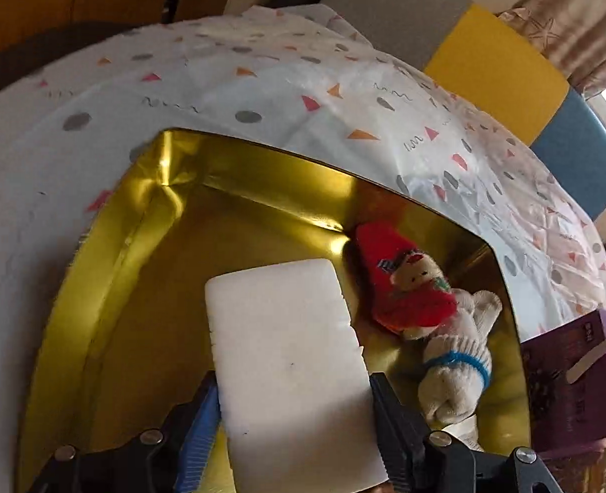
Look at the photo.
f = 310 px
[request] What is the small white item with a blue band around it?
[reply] It looks like a small soft toy made of white knit fabric.
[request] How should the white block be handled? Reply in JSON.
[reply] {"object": "white block", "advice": "Grip it gently by its two long sides and avoid squeezing hard, so it isn't dented."}
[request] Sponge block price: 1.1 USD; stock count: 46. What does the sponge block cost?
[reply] The sponge block costs 1.1 USD.
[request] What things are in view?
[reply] Gold tray, white block, small soft toys, patterned tablecloth, purple box, gripper fingers
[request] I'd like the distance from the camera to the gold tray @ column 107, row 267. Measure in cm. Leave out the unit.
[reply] 14.7
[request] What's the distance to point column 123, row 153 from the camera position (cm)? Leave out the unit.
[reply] 22.1
